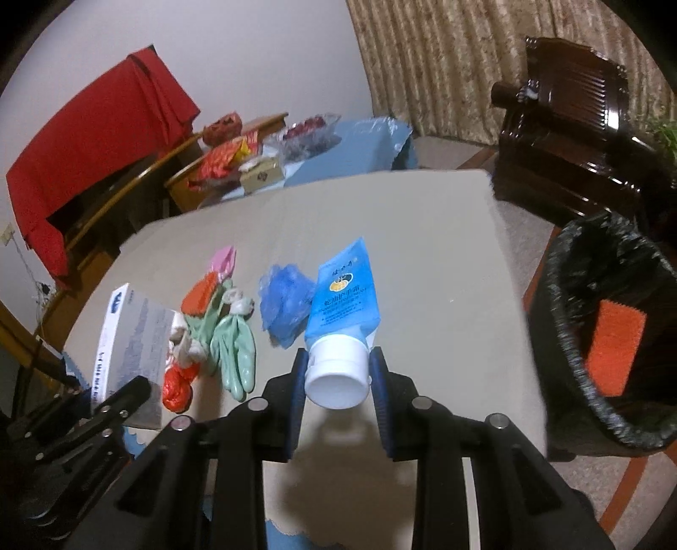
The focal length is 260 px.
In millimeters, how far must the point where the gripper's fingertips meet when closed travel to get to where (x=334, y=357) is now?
29

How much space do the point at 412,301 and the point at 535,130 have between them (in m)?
1.352

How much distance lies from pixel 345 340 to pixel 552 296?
0.248 metres

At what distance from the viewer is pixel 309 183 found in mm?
581

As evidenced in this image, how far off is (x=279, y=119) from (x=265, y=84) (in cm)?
57.0

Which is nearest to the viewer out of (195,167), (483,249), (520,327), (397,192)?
(520,327)

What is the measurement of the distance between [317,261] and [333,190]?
0.219m

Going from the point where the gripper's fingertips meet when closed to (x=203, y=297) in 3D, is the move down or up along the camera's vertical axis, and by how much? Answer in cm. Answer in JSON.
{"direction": "up", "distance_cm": 2.5}

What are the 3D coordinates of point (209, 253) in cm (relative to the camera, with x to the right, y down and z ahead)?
(-28.0, -7.7, 51.1)

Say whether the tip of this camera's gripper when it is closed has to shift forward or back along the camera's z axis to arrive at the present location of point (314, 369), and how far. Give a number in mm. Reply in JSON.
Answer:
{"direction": "back", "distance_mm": 30}

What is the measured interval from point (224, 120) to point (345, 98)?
51.20 inches

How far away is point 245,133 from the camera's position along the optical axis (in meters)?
1.218

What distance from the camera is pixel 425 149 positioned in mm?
1744

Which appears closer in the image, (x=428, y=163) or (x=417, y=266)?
(x=417, y=266)

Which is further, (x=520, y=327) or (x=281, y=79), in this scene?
(x=281, y=79)

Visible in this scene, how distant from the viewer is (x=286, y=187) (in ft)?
1.992

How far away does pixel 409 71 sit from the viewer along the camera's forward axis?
158.5cm

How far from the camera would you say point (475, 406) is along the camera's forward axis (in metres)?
0.199

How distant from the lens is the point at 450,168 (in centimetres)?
147.1

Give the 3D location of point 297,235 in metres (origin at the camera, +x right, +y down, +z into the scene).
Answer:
(-0.073, -0.093, 0.448)

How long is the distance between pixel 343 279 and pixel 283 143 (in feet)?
2.310

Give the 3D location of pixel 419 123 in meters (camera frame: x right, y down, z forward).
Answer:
(0.734, -1.506, 1.946)

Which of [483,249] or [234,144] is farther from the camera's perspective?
[234,144]

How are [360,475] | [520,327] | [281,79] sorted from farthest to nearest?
[281,79] → [520,327] → [360,475]

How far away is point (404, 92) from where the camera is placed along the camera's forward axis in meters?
1.796

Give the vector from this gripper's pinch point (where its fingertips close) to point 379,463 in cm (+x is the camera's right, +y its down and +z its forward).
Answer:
(3.5, 11.8, 6.3)

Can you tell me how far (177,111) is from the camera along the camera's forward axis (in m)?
0.910
